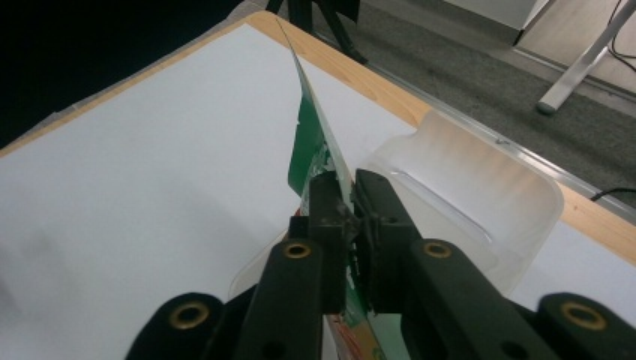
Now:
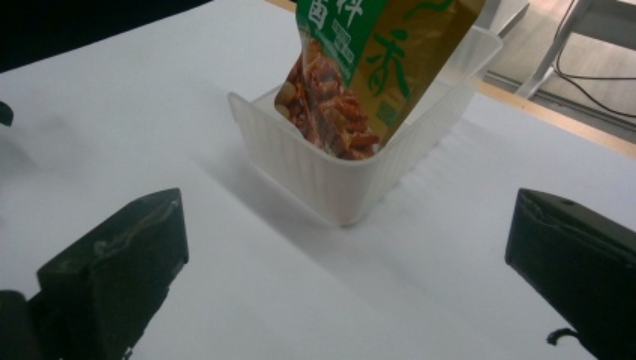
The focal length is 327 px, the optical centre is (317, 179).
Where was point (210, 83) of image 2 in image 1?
[208, 179]
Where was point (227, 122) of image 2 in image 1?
[226, 244]
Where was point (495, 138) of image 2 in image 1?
[538, 275]
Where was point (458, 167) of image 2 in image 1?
hidden
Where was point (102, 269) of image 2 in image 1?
on the gripper
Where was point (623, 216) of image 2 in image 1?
out of view
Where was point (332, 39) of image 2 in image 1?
hidden
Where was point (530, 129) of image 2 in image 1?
[582, 259]
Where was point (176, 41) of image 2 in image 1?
[171, 109]
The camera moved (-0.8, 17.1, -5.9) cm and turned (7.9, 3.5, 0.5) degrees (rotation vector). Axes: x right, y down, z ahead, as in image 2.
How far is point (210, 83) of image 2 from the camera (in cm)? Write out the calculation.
Match in image 1: (208, 179)
Lens distortion: small
With the camera's turn undone = (208, 179) rotated by (-7.9, -3.5, -0.5) degrees = (184, 226)
Parallax in y = 226 - 83 = 143 px
Pixels from centre = 226 - 179 = 47 px
Depth = (focal length · move down - pixels from centre · move ahead) / parallax = (327 · 17.1 - 47 · (-5.9)) / 143 = (5591.7 - (-277.3)) / 143 = 5869 / 143 = 41.0 cm
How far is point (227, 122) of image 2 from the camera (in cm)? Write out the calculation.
Match in image 1: (226, 244)
Lens distortion: small
With the camera's turn undone = (226, 244) rotated by (-7.9, -3.5, -0.5) degrees = (201, 295)
Parallax in y = 295 - 122 = 173 px
Pixels from centre = 295 - 179 = 116 px
Depth = (focal length · move down - pixels from centre · move ahead) / parallax = (327 · 17.1 - 116 · (-5.9)) / 173 = (5591.7 - (-684.4)) / 173 = 6276.1 / 173 = 36.3 cm
